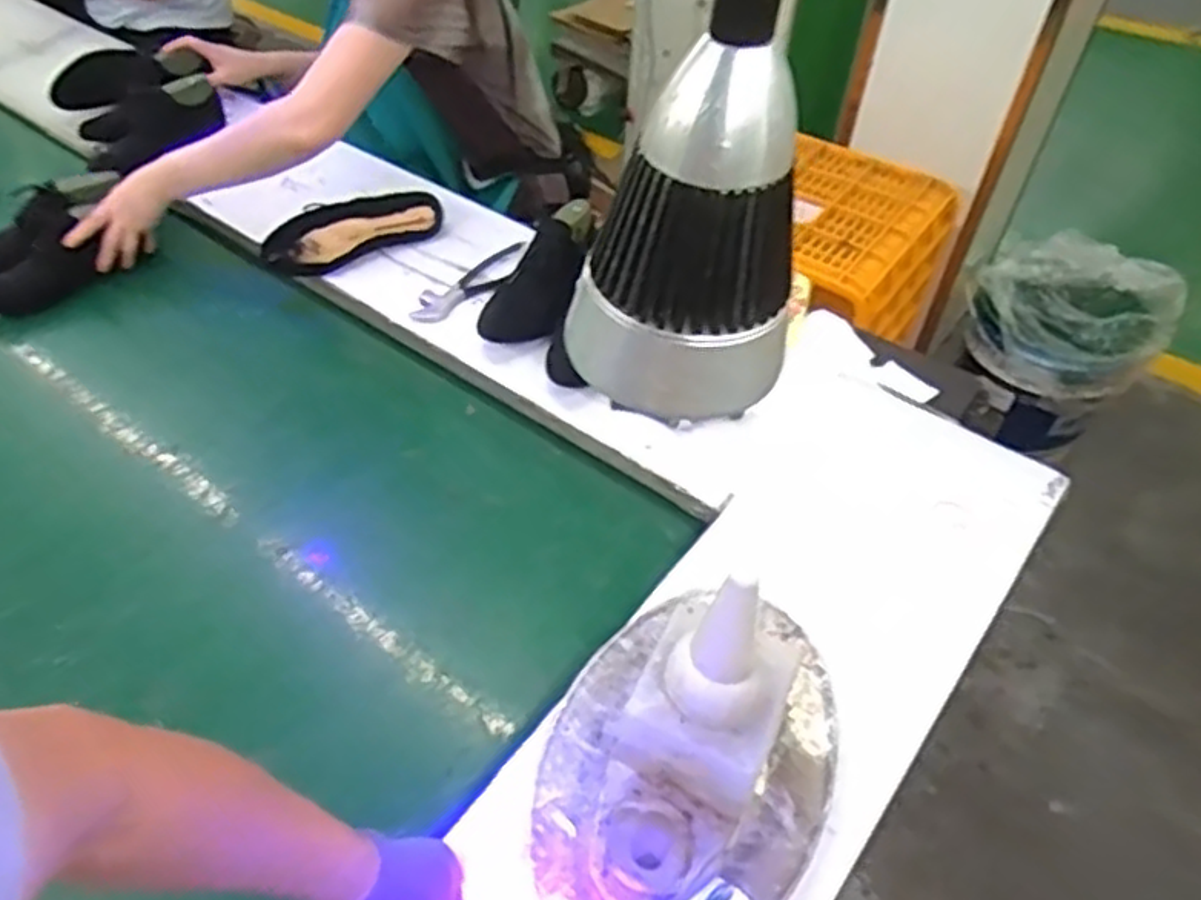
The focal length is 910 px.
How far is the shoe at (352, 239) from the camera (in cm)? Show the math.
Opposite edges: (263, 260), (438, 200)
True span across the view ≈ 24.8 cm
Apparent span = √((438 − 263)² + (260 − 200)²) = 185 px
Distance = focal length × true span ÷ apparent span = 910 × 24.8 ÷ 185 = 122.0 cm
